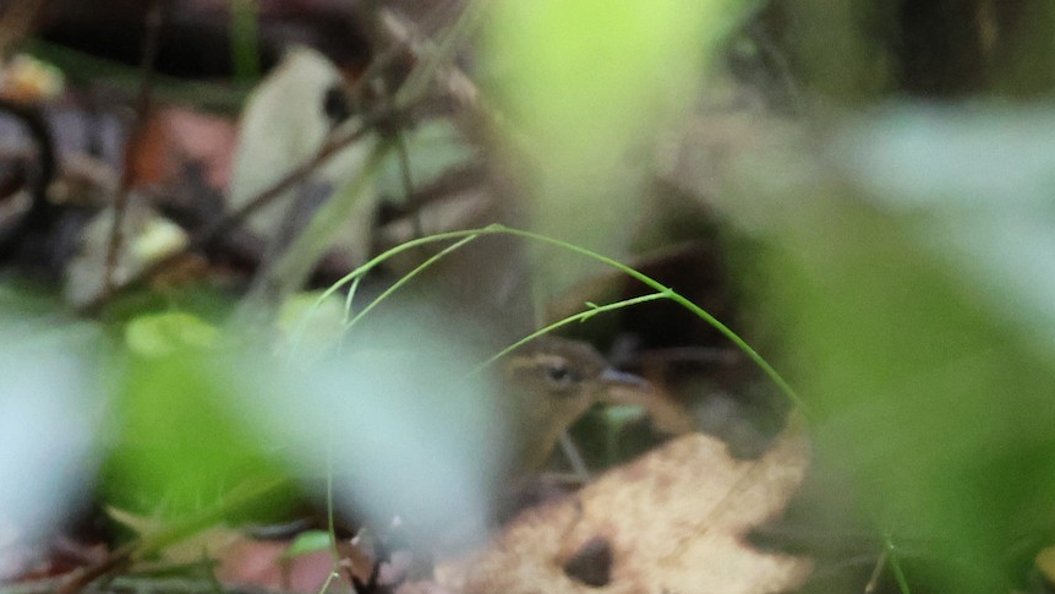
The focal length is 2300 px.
Input: For this image, determine the depth of the bird. [cm]
Output: The depth is 68.2 cm.
Input: Give the depth of the dried leaf fragment near (641, 545) relative to the camera. [cm]
Output: 65.8 cm or so.
Input: distance camera the point at (33, 453)
[cm]
Output: Roughly 33.1 cm.
Input: Can you tell how far the point at (60, 402) is from the camera? [cm]
Output: It's roughly 33.9 cm from the lens.
Input: What's the depth to the point at (649, 27)? [cm]
Output: Estimated at 29.7 cm.
Input: From where this photo was taken, how far away is the point at (329, 429)? [cm]
Output: Close to 32.6 cm.
